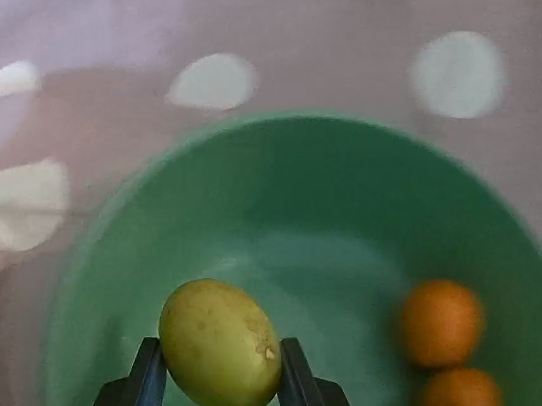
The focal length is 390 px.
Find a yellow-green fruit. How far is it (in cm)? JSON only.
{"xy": [221, 347], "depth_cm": 10.3}
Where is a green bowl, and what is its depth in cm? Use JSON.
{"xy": [228, 189], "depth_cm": 16.9}
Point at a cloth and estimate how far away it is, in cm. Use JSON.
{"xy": [55, 3], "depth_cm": 27.9}
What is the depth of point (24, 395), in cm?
17.5
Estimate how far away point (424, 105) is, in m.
0.235
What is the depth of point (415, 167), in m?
0.157
